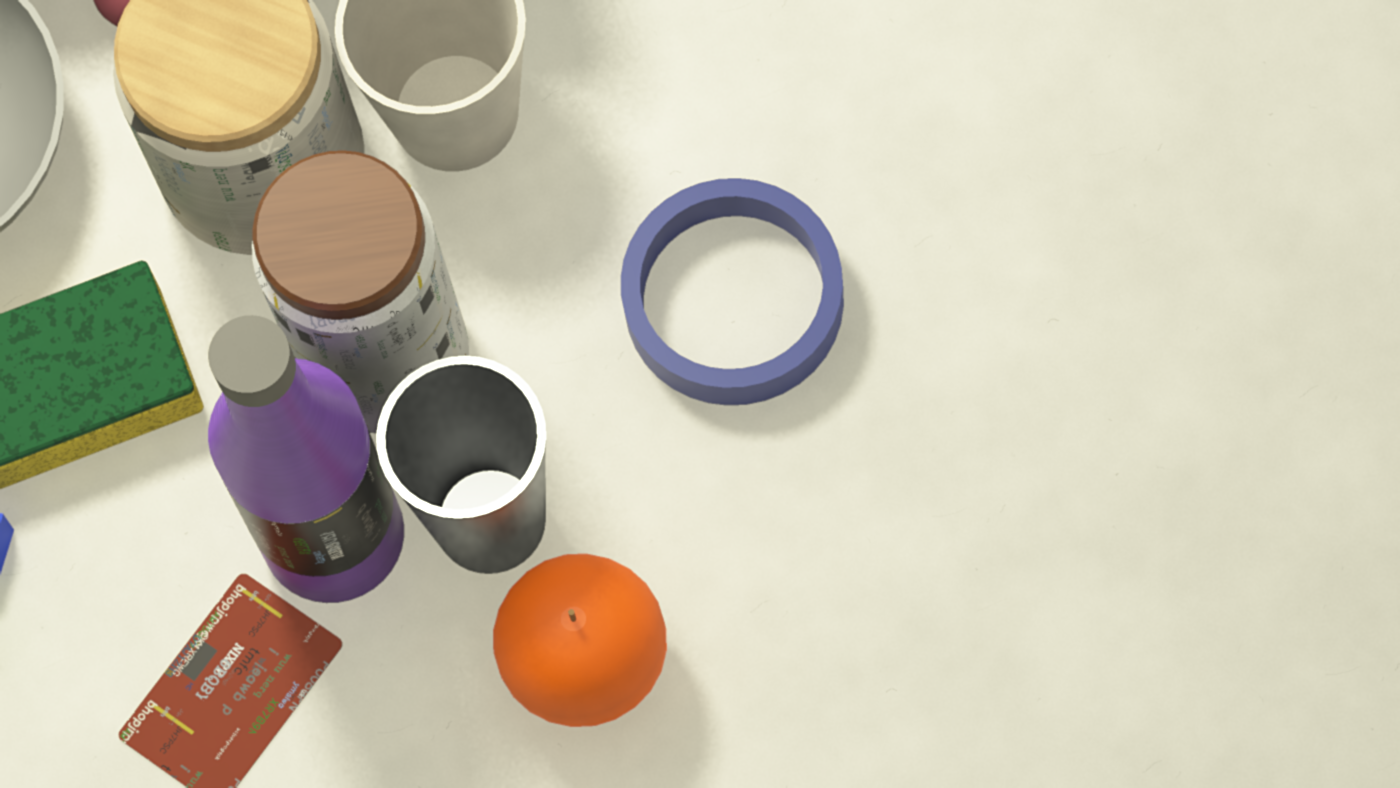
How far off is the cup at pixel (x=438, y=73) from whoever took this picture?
1.92 metres
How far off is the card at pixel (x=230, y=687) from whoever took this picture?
1.84 metres
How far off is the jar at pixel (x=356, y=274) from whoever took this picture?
1.73 metres
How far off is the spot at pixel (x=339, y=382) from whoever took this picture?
1.73 metres
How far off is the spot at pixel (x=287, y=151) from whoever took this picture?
1.81 metres
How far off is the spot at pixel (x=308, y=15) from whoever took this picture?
1.80 metres
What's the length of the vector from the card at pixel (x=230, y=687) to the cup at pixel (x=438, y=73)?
0.28 metres
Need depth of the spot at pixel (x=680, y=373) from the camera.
1.85 metres
